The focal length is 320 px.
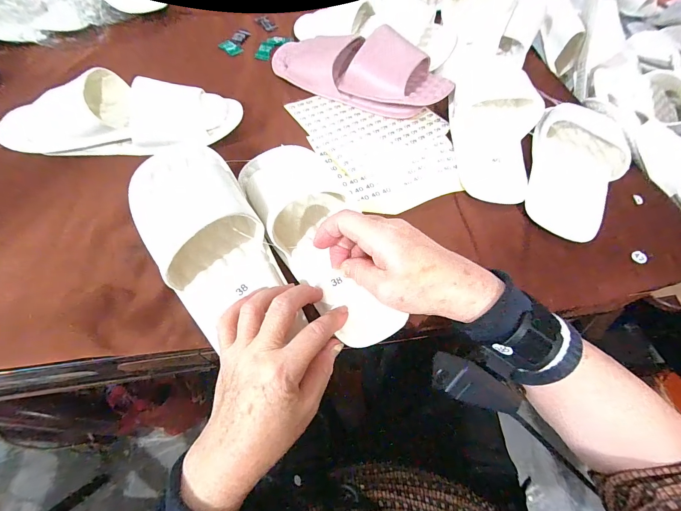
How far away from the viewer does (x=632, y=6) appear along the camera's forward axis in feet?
3.027

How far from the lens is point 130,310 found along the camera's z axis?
275 mm

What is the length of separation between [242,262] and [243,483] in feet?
0.539

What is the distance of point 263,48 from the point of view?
50.4 cm

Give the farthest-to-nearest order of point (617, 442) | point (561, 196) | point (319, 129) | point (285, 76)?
1. point (285, 76)
2. point (319, 129)
3. point (561, 196)
4. point (617, 442)

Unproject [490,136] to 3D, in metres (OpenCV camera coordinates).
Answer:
(0.192, -0.152, 0.405)

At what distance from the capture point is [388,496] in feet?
1.031

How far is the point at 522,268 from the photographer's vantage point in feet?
1.047

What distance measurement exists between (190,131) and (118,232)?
139 millimetres

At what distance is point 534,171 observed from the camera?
38.0 cm

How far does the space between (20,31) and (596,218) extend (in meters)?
0.814

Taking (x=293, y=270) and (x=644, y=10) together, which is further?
(x=644, y=10)

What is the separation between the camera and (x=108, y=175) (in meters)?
0.357

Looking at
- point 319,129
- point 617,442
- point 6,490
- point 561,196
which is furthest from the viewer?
point 6,490

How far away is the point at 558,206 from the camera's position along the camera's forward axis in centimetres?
35.1

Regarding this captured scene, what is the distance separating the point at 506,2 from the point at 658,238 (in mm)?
408

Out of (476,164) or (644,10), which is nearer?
(476,164)

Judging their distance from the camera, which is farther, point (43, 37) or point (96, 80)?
point (43, 37)

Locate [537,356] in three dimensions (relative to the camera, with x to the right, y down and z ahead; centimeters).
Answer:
(13.7, 7.0, 22.0)

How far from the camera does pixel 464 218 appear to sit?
34.8cm

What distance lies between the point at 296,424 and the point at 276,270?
4.96 inches

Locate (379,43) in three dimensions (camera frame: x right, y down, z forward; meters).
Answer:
(0.050, -0.275, 0.411)

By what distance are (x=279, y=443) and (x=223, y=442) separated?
0.122ft
